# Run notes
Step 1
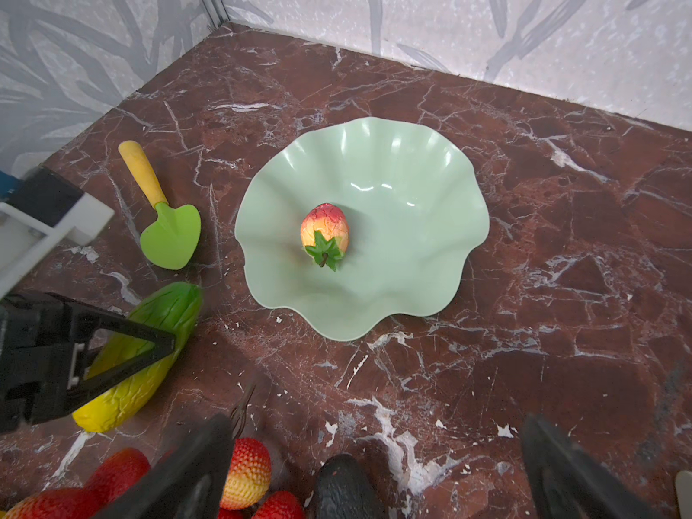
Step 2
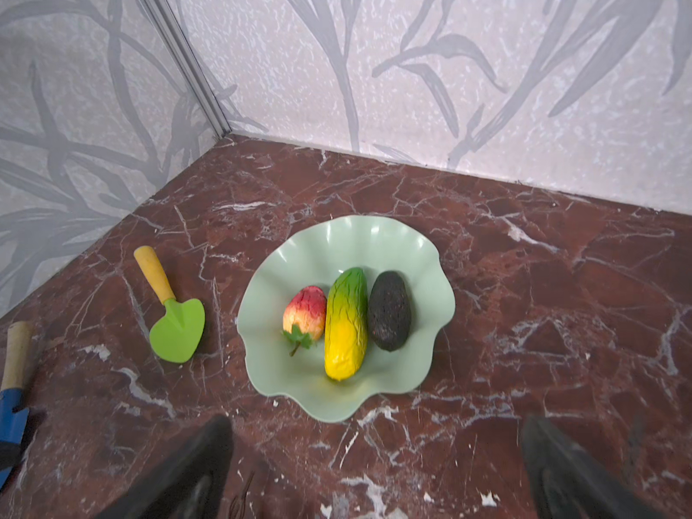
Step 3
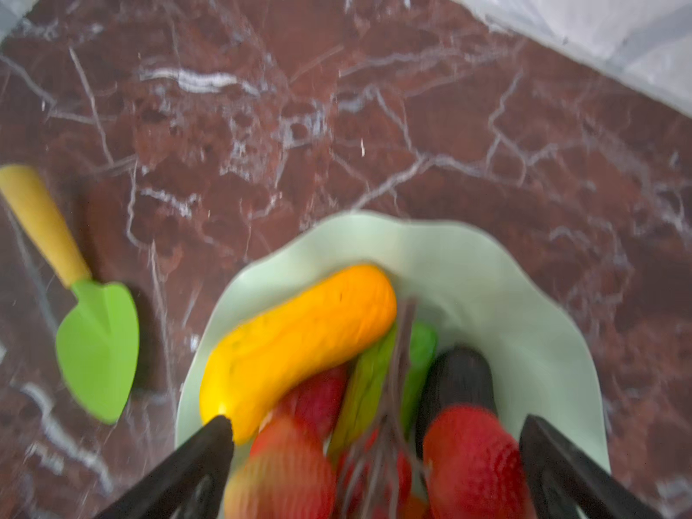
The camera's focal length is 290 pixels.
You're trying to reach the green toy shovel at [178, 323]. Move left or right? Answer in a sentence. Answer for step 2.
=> Pretty sure it's left.
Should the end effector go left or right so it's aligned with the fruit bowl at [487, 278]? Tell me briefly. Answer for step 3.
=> Right, as far as I can tell.
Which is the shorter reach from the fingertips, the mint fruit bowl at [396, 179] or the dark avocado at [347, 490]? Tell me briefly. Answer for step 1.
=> Should be the dark avocado.
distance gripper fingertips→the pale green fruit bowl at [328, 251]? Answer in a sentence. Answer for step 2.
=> I estimate 30.5 cm.
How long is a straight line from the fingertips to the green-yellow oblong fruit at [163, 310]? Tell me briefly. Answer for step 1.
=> Approximately 24.2 cm.
